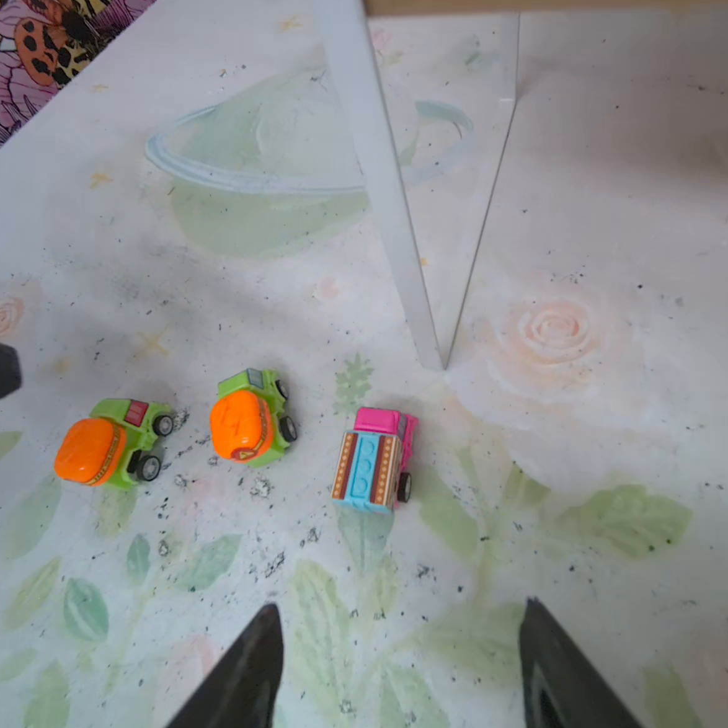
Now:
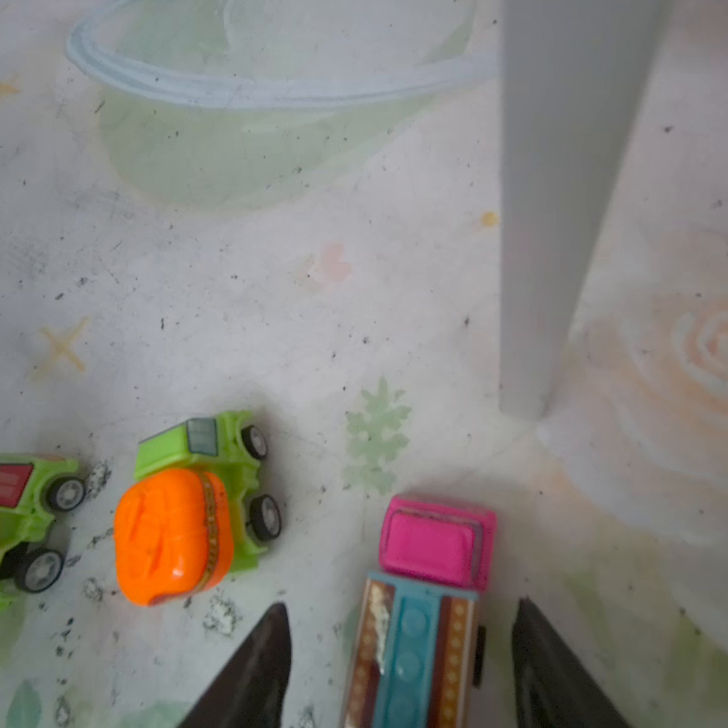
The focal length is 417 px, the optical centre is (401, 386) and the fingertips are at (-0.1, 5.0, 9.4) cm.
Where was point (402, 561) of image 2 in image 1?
[362, 424]
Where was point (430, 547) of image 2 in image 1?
[376, 419]
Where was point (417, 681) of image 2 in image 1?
[367, 472]
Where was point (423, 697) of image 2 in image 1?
[370, 479]
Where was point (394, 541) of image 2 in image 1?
[359, 418]
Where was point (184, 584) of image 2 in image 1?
[249, 445]
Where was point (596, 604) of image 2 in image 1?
[470, 462]
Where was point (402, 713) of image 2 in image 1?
[359, 486]
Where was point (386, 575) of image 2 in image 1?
[354, 430]
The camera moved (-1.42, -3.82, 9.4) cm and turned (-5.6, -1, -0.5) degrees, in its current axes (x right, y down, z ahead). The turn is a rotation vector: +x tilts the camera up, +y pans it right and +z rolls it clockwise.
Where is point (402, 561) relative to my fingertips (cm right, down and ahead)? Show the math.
Same point in image 1: (362, 424)
Lens distortion: small
With the camera's turn undone = (362, 424) rotated by (5.6, 1, 0.5) degrees = (369, 383)
Parallax in y = 383 - 561 = -178 px
Pixels from centre = 383 - 386 = -3 px
Depth = (focal length · move down - pixels from centre · move ahead) / parallax = (417 · (-3.82) - (-3) · 9.4) / (-178) = (-1592.94 - (-28.2)) / (-178) = -1564.74 / (-178) = 8.8 cm
Right of the camera ≈ 0.0 cm
Down from the camera ≈ 3.4 cm
From the fingertips = (right, down, depth) - fingertips = (0.0, 3.4, 8.8) - (-0.1, 5.0, 9.4) = (0.1, -1.6, -0.6) cm
Between the fingers? maybe
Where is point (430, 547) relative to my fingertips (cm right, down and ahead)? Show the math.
Same point in image 1: (376, 419)
Lens distortion: small
With the camera's turn undone = (376, 419) rotated by (5.6, 1, 0.5) degrees = (383, 378)
Parallax in y = 378 - 547 = -169 px
Pixels from centre = 378 - 386 = -8 px
Depth = (focal length · move down - pixels from centre · move ahead) / parallax = (417 · (-3.82) - (-8) · 9.4) / (-169) = (-1592.94 - (-75.2)) / (-169) = -1517.74 / (-169) = 9.0 cm
Right of the camera ≈ 0.6 cm
Down from the camera ≈ 3.2 cm
From the fingertips = (right, down, depth) - fingertips = (0.6, 3.2, 9.0) - (-0.1, 5.0, 9.4) = (0.7, -1.8, -0.4) cm
Between the fingers? no
